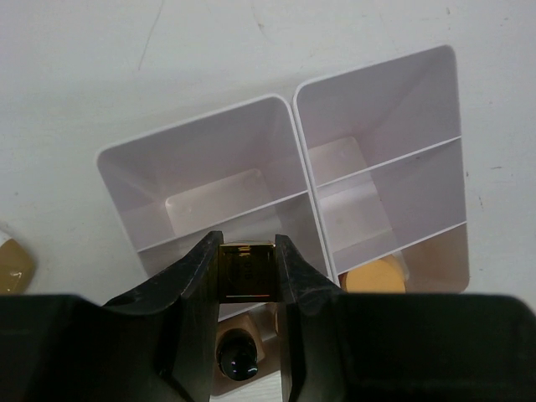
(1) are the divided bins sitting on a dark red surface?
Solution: no, the surface is whitish
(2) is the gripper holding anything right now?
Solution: it looks like there's something dark and brownish between its fingers, but it's hard to tell if it's actually gripped.
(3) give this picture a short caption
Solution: gripper above two divided bins
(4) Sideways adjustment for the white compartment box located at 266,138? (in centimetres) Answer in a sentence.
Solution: To line the gripper up with the white compartment box located at 266,138, it needs to move 0.8 cm to the right.
